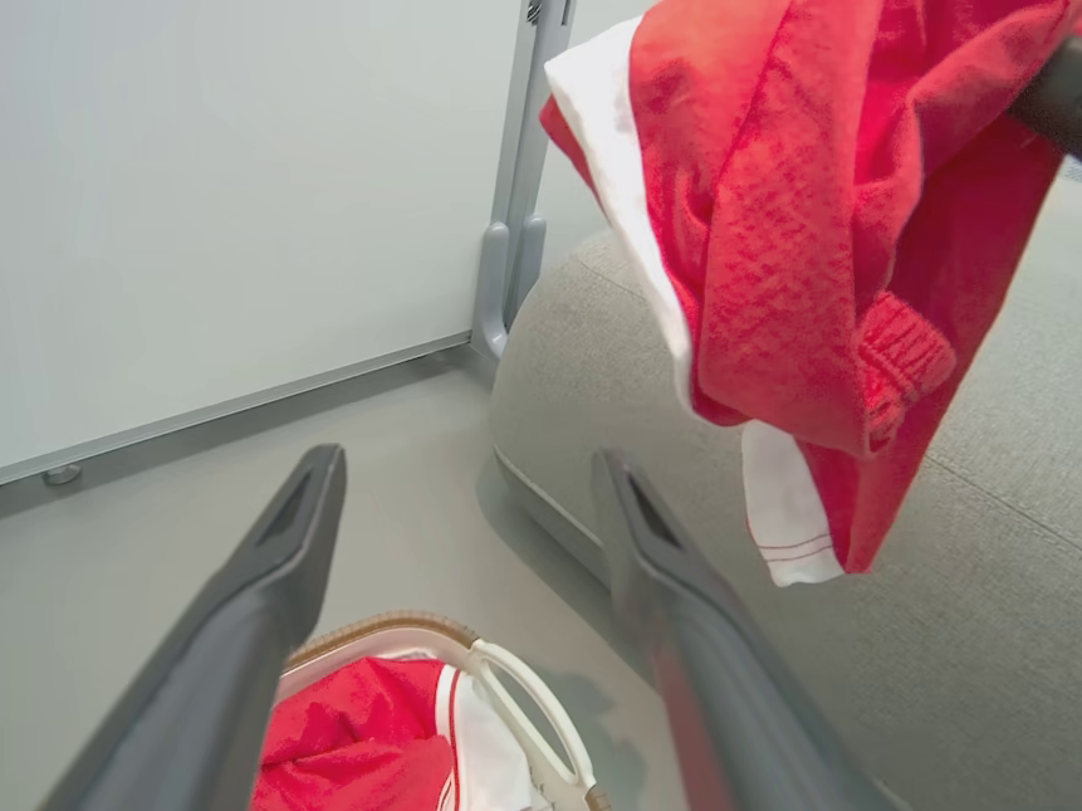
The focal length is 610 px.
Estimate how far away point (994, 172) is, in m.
0.169
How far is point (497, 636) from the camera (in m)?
0.597
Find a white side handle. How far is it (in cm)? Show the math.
Pixel: (491, 655)
Opposite edges: (474, 643), (595, 779)
Apparent span = √((595 − 474)² + (779 − 643)²) = 182 px
True span ≈ 11.0 cm
Distance from the camera = focal length × true span ÷ apparent span = 610 × 11.0 ÷ 182 = 36.9 cm
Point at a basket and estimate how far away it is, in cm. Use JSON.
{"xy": [402, 636], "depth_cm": 43.3}
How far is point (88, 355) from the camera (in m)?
0.578
